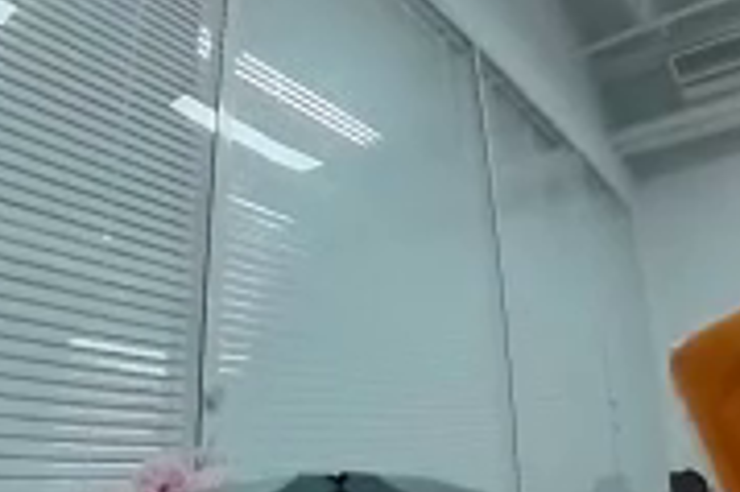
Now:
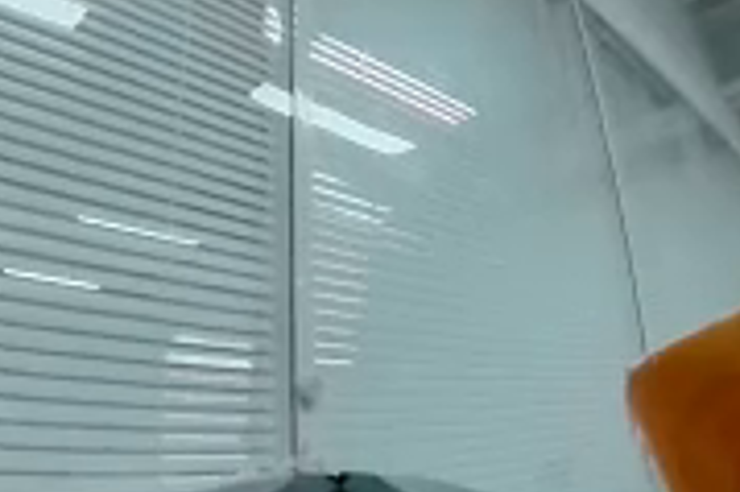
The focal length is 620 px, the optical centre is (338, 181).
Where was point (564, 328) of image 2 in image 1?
[440, 348]
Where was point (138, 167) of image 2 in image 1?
[85, 186]
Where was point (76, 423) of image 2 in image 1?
[24, 407]
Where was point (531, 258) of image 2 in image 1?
[415, 284]
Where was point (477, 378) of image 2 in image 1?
[361, 386]
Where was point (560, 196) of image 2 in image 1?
[445, 230]
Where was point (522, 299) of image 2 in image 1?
[405, 320]
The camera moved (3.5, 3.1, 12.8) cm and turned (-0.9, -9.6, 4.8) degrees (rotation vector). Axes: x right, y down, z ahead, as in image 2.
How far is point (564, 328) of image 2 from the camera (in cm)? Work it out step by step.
In image 1: (440, 348)
Lens distortion: too large to triangulate
Estimated depth ≈ 117.5 cm
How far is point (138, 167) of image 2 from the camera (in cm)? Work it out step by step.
In image 1: (85, 186)
Lens distortion: too large to triangulate
Estimated depth ≈ 68.3 cm
